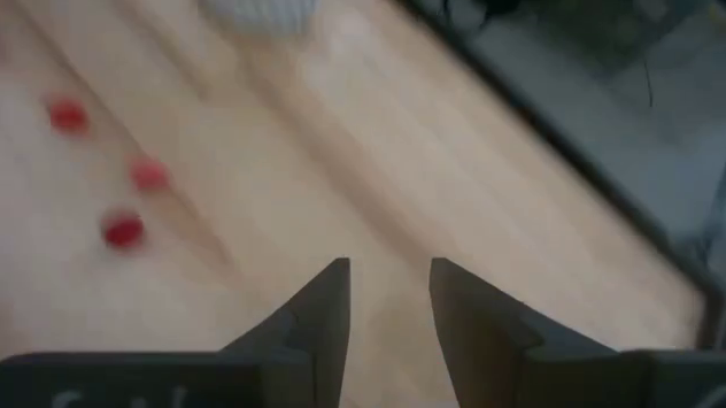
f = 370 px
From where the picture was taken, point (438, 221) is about 14.9 inches away.
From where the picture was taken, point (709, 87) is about 119.9 inches away.
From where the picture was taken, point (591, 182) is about 19.2 inches away.
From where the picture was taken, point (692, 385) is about 1.4 inches away.
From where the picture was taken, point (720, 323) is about 16.9 inches away.
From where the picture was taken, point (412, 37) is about 20.2 inches away.
